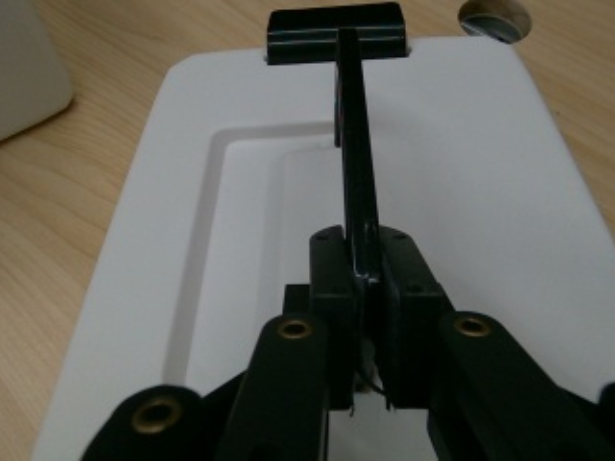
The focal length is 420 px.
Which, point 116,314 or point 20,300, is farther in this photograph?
point 20,300

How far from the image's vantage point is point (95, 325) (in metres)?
0.137

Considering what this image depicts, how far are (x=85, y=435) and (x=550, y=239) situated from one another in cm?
15.9

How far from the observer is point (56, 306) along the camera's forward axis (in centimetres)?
21.5

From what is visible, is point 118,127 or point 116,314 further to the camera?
point 118,127

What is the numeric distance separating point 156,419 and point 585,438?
5.3cm

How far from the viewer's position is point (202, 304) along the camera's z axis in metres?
0.159

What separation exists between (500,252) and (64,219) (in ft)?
0.733

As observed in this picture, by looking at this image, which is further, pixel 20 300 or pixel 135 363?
pixel 20 300

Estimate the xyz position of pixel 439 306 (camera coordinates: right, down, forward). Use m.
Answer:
(0.023, 0.013, 0.071)

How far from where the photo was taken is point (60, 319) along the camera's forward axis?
212 millimetres

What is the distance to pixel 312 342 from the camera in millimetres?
65

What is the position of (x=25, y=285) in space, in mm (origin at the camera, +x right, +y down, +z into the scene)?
(-146, 28, 221)

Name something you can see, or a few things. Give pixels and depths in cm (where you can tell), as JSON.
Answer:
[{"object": "black latch", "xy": [331, 29]}, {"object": "black handle", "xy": [356, 164], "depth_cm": 9.8}]

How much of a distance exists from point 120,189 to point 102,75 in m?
0.094

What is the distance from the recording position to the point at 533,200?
0.163 meters

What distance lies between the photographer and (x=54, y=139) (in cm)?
26.2

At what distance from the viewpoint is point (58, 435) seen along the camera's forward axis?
0.105m
